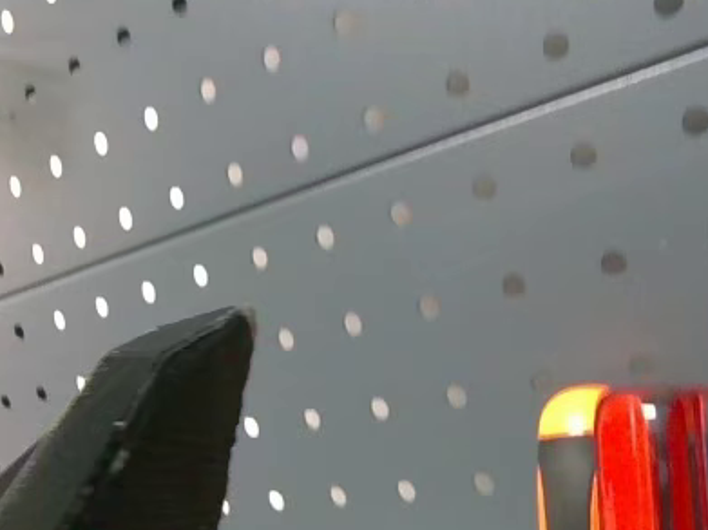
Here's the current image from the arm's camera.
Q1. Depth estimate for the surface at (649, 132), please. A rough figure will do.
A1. 0.16 m

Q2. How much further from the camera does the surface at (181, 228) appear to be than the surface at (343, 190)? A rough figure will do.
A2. 0.04 m

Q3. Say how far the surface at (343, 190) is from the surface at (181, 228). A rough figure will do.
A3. 0.07 m

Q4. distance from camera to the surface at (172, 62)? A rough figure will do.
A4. 0.24 m

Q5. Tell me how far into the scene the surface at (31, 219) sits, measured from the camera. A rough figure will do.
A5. 0.29 m

